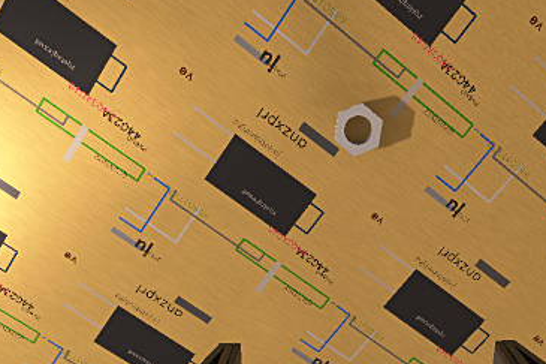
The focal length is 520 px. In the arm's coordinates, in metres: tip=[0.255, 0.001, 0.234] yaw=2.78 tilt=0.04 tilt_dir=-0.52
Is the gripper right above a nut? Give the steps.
Nut: at (362, 144)
Going straight down, the gripper lands at: (348, 156)
Offset right in the picture: about 0.010 m
Offset up in the picture: about 0.011 m
Picture right, in the arm's axes = (cos(yaw), sin(yaw)) = (cos(2.78), sin(2.78)) = (-0.935, 0.354)
Picture up, in the arm's axes = (-sin(yaw), cos(yaw)) = (-0.354, -0.935)
Move = offset right * picture right + offset up * picture up = 0.010 * (-0.935, 0.354) + 0.011 * (-0.354, -0.935) = (-0.013, -0.007) m
Target = tip + move = (0.255, 0.001) + (-0.013, -0.007) = (0.242, -0.006) m
Distance to move = sqrt((-0.013)^2 + (-0.007)^2) = 0.015 m
Lined up (within 0.02 m)? 0.015 < 0.02, so yes
